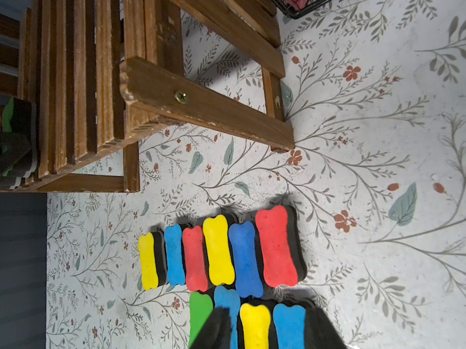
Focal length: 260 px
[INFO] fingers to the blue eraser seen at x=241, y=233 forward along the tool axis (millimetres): 154
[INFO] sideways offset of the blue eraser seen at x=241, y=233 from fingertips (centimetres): 3 to the left
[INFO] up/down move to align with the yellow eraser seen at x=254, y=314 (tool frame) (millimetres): 142 down
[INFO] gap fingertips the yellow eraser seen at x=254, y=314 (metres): 0.18
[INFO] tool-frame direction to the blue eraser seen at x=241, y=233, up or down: down
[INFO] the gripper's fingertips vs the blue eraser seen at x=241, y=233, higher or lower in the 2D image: lower
